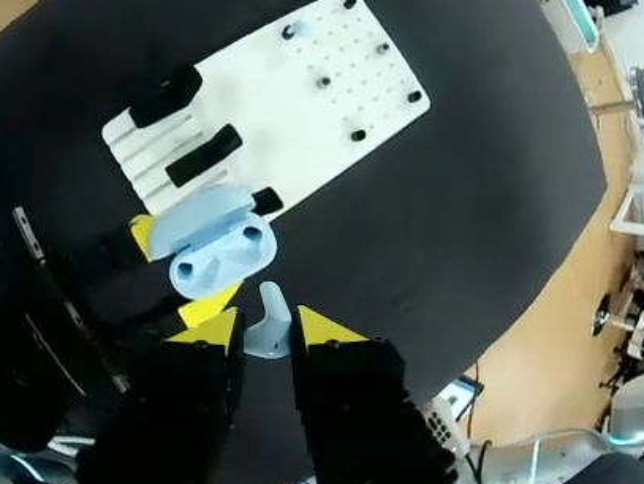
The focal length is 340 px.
From the lens, point x=356, y=43 is about 11.6in away.
Looking through the camera, point x=394, y=18 is about 12.1in away.
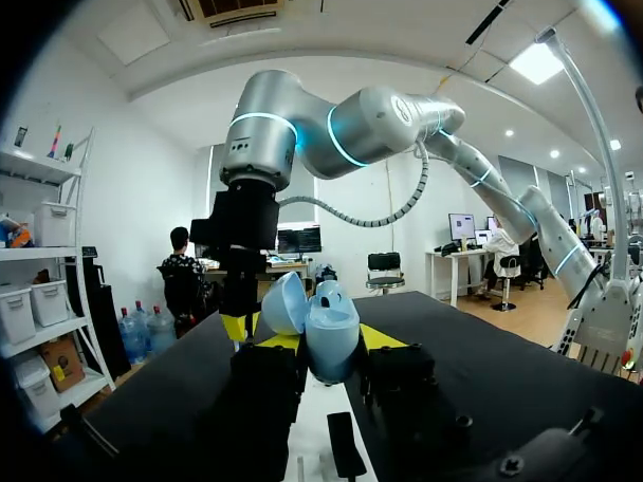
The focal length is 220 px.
From the lens, the pale blue earbud case at x=331, y=338 is about 3.5in away.
Looking through the camera, point x=293, y=232 is about 105.9in away.
